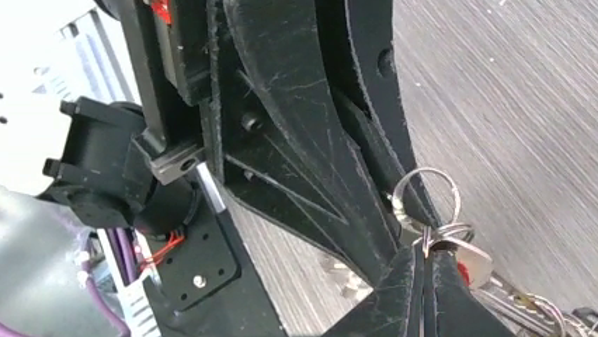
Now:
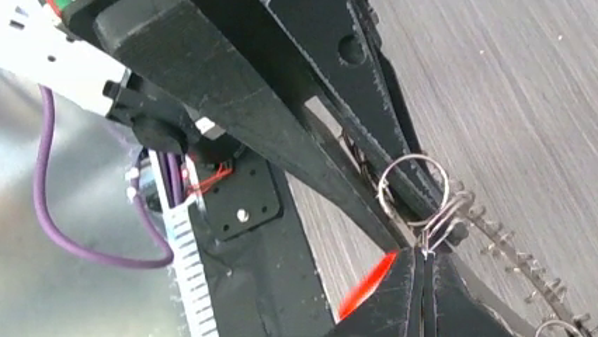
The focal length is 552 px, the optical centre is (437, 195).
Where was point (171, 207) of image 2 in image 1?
[126, 285]
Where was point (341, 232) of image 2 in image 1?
[303, 283]
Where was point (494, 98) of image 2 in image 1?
[437, 127]
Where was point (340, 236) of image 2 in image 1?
[302, 288]
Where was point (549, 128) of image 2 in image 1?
[494, 147]
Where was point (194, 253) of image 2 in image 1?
[154, 328]
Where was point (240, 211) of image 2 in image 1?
[197, 277]
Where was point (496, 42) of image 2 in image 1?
[431, 73]
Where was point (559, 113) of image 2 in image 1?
[501, 131]
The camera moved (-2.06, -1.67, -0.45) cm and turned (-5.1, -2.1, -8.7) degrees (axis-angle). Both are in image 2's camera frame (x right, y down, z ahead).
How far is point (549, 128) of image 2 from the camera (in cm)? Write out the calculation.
Same point in image 1: (494, 147)
Lens distortion: small
Without the rotation = (494, 147) rotated by (5.1, 2.1, 8.7) degrees = (526, 108)
Disparity in x = 526 - 549 = -23 px
Pixels from centre = 526 - 437 = 89 px
Depth = (focal length * move right - pixels from centre * move ahead) / disparity = (552 * (-2.06) - 89 * (-0.45)) / (-23) = (-1137.12 - (-40.05)) / (-23) = -1097.07 / (-23) = 47.7 cm
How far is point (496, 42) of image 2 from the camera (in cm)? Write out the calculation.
Same point in image 1: (431, 73)
Lens distortion: small
Without the rotation = (431, 73) rotated by (5.1, 2.1, 8.7) degrees = (474, 22)
Disparity in x = 474 - 496 = -22 px
Pixels from centre = 474 - 437 = 37 px
Depth = (focal length * move right - pixels from centre * move ahead) / disparity = (552 * (-2.06) - 37 * (-0.45)) / (-22) = (-1137.12 - (-16.65)) / (-22) = -1120.47 / (-22) = 50.9 cm
